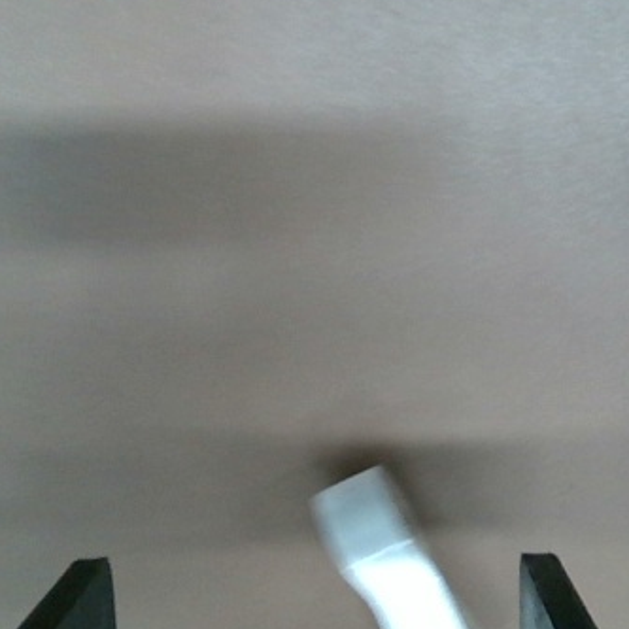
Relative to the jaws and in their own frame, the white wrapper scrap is 21 millimetres right, 22 millimetres down and 28 millimetres forward.
